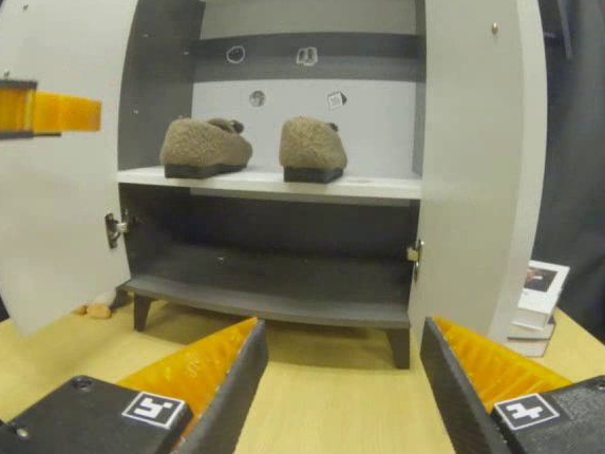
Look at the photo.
Quick check: how far is the floor seen at <341, 435> from the shoes seen at <204, 146>? [cm] Tell me briefly.
Answer: Straight line: 44.8 centimeters.
Depth estimate for the floor seen at <341, 435>, please. [cm] Tell me briefly.
Answer: Roughly 33.3 centimeters.
I'd like the distance from the camera to the shoes seen at <204, 146>. [cm] Tell me briefly.
Answer: The depth is 42.3 centimeters.
How much extra distance from the camera does the spot at <163, 302> have compared with the spot at <116, 226>? [cm] Tell me briefly.
Answer: The spot at <163, 302> is 17.2 centimeters farther back.
The spot at <408, 92> or the spot at <331, 401>, which one's closer? Tell me briefly.
Answer: The spot at <331, 401>, by the look of it.
Please compute the straight-line distance between the spot at <135, 70> and the spot at <233, 416>. [cm] Tell me briefly.
Answer: I get 60.1 centimeters.
